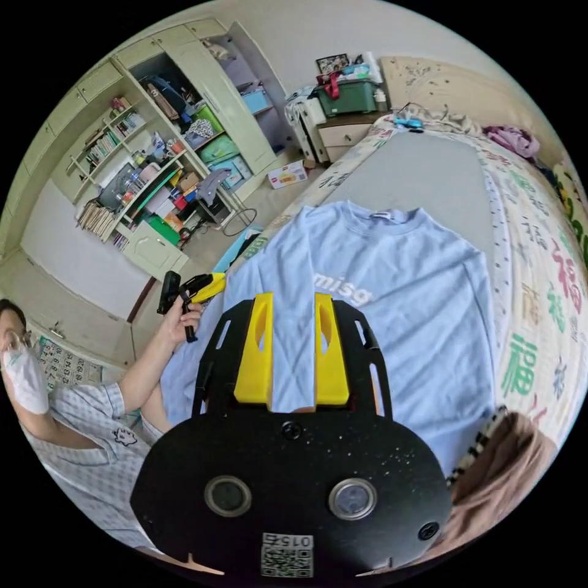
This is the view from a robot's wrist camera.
(1) Tell me how far into the scene the spot at (413, 234) sits, measured from the camera. Measure in centimetres.
Solution: Estimated at 29.0 centimetres.
(2) Need depth of the spot at (282, 405) from the camera. Measure in centimetres.
Solution: 24.0 centimetres, roughly.
(3) Which has more distance from the camera: the spot at (184, 336) or the spot at (384, 313)?
Solution: The spot at (184, 336), I'd say.
(4) how far away is the spot at (247, 386) from the camera in this shot
Measure in centimetres.
Solution: About 6.2 centimetres from the camera.
(5) Which would the camera see as farther away: the spot at (283, 282) or the spot at (291, 184)?
Solution: The spot at (291, 184) is the more distant one.
(6) Estimate, in the real 3D scene, the distance from the spot at (413, 234) to the spot at (184, 336). Measure in centimetres.
Solution: My estimate is 58.0 centimetres.
(7) In the actual world, the spot at (282, 405) is how far from the spot at (291, 184) (centimetres)?
Solution: It's about 193.1 centimetres.
